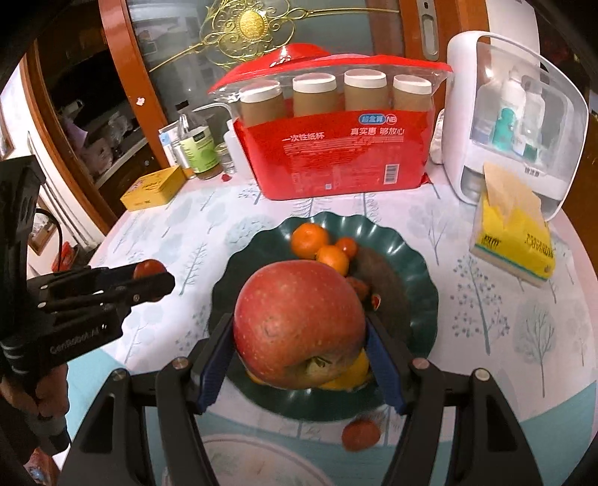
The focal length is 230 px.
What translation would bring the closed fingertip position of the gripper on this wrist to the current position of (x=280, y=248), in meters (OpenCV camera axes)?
(-0.025, -0.048, 0.160)

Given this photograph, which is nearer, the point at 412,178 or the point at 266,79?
the point at 266,79

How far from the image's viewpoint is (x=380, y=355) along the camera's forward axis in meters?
0.088

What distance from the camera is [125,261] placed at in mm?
362

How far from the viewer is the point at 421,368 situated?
0.069 metres

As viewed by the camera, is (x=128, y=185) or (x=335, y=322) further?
(x=128, y=185)

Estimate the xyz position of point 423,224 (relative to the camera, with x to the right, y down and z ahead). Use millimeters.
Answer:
(175, -46, 288)

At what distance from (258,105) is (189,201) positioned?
11.29 inches

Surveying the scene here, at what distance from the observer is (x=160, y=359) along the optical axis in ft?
0.749

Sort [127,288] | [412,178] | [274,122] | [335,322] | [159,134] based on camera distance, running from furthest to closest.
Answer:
[159,134], [412,178], [274,122], [127,288], [335,322]

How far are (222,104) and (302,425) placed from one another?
0.487 meters

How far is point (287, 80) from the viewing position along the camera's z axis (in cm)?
22.2

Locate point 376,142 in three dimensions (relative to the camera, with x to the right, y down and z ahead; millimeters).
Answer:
(103, -153, 266)

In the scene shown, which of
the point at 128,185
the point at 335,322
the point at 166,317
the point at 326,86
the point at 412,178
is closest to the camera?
the point at 335,322

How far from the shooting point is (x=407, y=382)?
2.64 inches

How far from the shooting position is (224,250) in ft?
1.060

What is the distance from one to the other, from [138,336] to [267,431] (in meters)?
0.224

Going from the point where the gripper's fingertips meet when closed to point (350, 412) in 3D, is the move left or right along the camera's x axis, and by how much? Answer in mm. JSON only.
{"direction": "right", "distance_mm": 40}

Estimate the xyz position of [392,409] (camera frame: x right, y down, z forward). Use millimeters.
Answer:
(84, 139, 162)

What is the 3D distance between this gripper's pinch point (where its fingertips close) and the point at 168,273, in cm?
10.7

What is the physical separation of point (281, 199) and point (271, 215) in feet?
0.119

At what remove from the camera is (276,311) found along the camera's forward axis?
9.1 centimetres

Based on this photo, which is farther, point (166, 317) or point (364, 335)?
point (166, 317)

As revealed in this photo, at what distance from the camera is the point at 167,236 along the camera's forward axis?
1.235 ft

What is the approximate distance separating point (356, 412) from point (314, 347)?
116 millimetres

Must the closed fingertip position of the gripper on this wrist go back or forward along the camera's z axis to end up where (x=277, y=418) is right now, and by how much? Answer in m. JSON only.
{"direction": "forward", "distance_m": 0.046}

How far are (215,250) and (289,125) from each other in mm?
207
